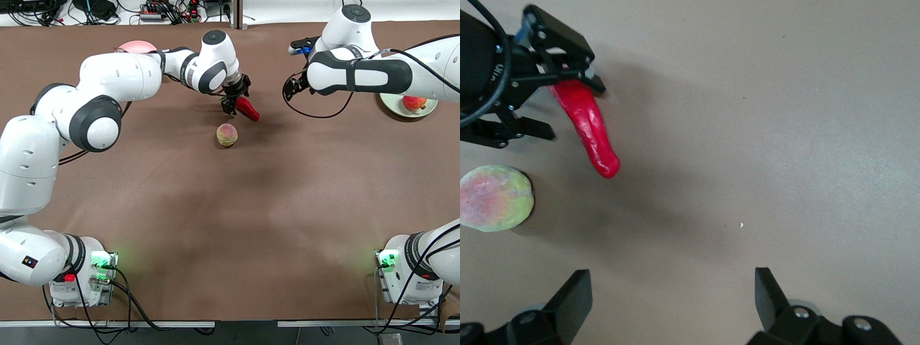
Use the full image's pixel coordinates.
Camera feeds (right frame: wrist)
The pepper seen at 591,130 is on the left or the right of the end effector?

Left.

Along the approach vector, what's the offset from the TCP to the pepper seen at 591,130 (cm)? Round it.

15 centimeters.

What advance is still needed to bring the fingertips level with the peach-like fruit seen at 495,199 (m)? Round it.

0.14 meters.

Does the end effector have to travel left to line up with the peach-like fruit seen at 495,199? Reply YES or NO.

YES.

